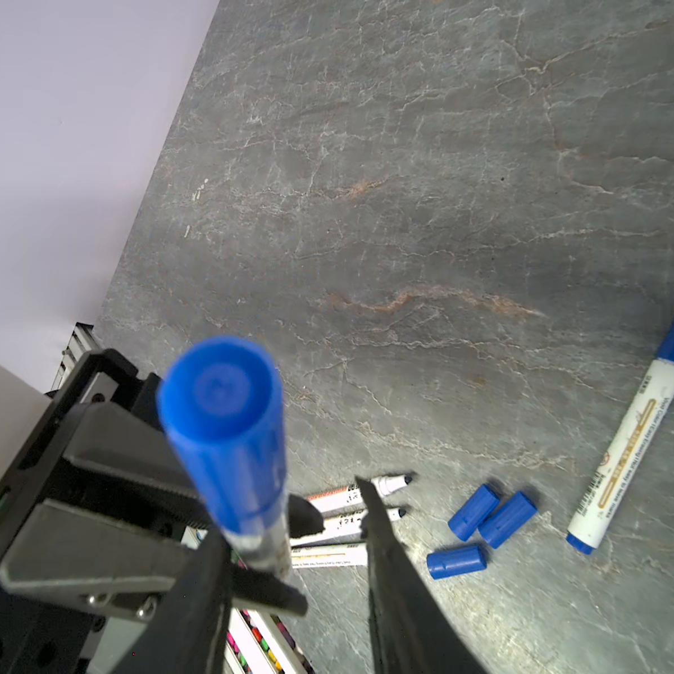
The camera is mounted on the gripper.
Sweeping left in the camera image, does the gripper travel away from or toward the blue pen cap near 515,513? away from
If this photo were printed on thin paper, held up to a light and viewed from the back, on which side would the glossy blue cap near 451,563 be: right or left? left
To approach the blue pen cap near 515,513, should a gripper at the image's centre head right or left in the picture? right
